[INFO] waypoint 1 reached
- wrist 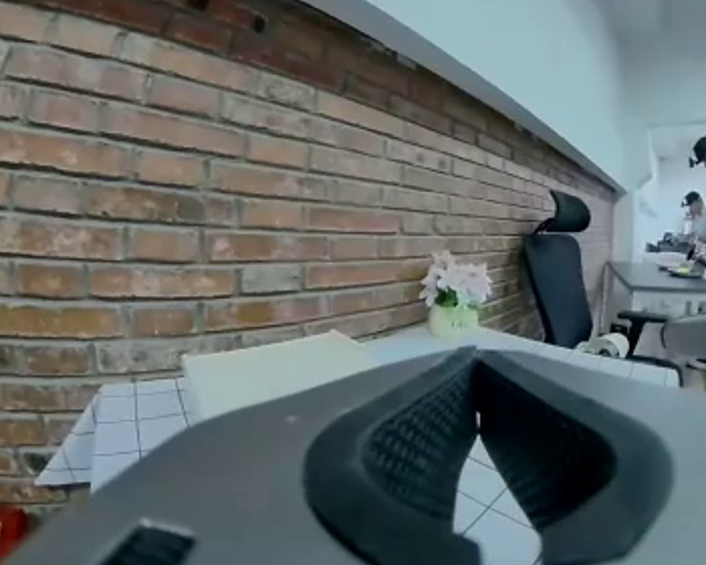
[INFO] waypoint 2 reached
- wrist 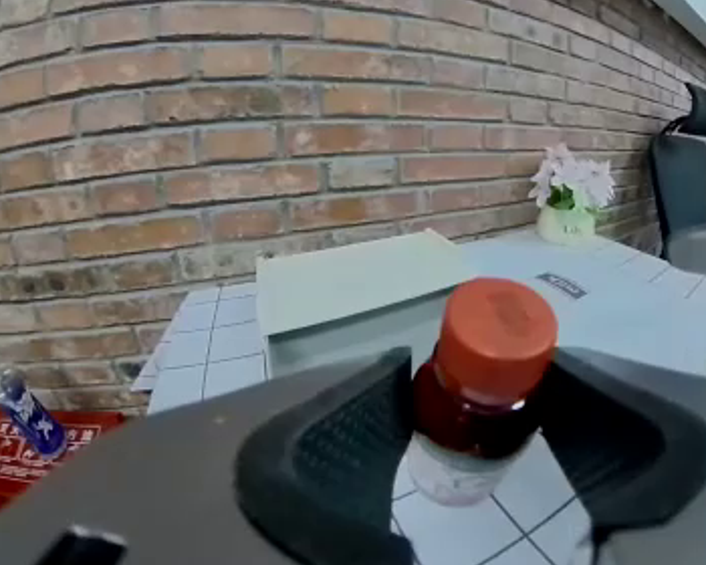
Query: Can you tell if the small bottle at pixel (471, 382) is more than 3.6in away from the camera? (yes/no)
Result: no
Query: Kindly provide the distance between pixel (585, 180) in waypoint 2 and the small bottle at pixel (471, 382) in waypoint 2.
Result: about 22in
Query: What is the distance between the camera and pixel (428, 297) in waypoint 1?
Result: about 28in
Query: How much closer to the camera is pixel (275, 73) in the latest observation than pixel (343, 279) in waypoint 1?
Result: 12in
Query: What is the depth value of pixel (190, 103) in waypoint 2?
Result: about 16in
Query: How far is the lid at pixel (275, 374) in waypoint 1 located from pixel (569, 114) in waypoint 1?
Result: about 56in
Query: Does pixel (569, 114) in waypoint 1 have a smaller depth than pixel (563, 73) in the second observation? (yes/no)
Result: no
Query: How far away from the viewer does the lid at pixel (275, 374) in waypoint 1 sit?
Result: about 17in
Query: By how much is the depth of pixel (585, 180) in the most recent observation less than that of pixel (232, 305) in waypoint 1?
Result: 6in
